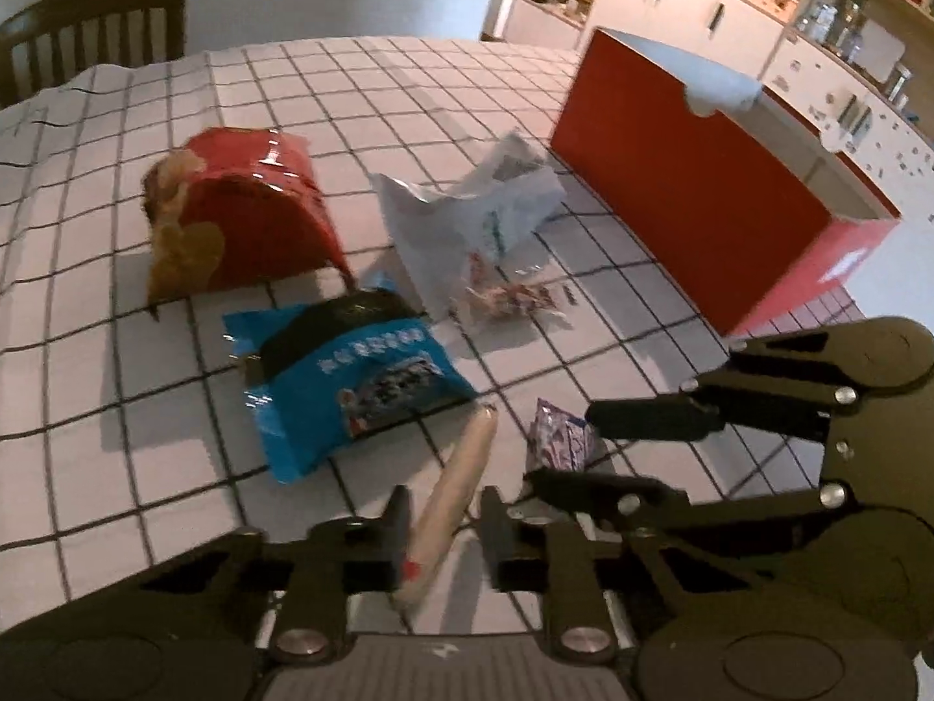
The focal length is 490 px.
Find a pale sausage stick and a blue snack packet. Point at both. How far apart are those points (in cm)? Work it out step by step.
Pale sausage stick: at (447, 504), depth ~ 15.3 cm
Blue snack packet: at (332, 369), depth ~ 15.7 cm
Difference in the image plane ~ 5.8 cm
Depth difference = 15.7 - 15.3 = 0.4 cm
Distance = sqrt(difference in the image plane**2 + depth difference**2) = sqrt(5.8**2 + 0.4**2) = 5.8 cm
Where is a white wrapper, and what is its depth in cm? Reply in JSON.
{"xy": [494, 208], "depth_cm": 22.3}
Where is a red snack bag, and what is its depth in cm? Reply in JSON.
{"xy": [235, 208], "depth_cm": 16.8}
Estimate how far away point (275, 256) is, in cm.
19.1
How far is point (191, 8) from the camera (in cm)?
67.3
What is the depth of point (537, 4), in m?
2.126
